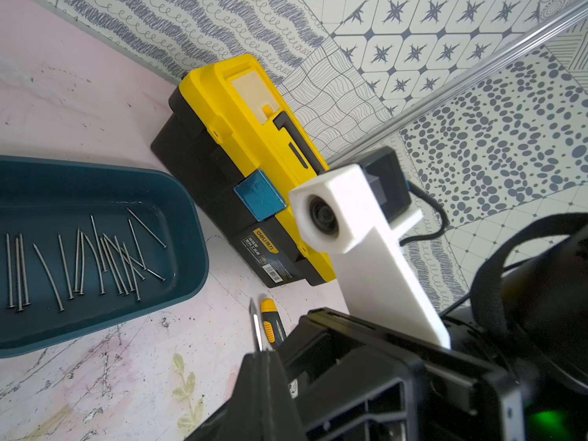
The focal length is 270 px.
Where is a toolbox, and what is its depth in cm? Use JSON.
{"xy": [234, 144], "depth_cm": 35.8}
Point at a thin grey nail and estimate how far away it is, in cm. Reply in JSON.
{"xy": [34, 244], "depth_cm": 28.3}
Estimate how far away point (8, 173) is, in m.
0.252
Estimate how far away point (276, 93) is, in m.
0.450
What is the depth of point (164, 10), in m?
0.463
